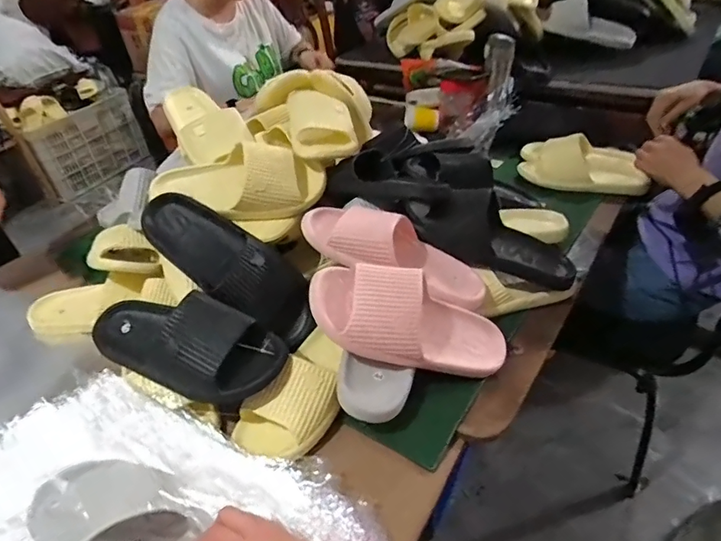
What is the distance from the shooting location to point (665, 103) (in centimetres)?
107.9

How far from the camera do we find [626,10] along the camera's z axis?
1410 millimetres

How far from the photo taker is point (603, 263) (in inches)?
43.72

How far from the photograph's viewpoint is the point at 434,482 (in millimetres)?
517

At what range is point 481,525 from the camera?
1.120 metres

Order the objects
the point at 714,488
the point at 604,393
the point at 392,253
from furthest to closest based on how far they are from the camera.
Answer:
the point at 604,393, the point at 714,488, the point at 392,253

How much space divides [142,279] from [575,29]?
4.632ft

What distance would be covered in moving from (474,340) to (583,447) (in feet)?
3.039

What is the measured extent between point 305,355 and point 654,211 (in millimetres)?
861

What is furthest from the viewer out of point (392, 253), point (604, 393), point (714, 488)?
point (604, 393)

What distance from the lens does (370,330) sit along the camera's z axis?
1.767 feet

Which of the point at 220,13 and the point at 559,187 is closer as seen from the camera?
the point at 559,187

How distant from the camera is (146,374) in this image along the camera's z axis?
1.914ft

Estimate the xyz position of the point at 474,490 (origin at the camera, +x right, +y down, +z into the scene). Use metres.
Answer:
(0.292, 0.566, 1.183)

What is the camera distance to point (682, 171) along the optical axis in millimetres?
891

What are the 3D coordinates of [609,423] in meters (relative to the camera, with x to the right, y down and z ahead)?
(0.717, 0.443, 1.338)

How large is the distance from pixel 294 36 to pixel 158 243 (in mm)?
1264

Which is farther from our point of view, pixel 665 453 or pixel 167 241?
pixel 665 453

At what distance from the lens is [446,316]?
605 millimetres

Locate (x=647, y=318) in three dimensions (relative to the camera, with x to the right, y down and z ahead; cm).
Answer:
(67.4, 11.3, 110.3)

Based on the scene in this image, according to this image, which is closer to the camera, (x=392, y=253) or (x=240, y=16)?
(x=392, y=253)

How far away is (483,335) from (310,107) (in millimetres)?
453

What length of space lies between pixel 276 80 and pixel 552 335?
0.674 m
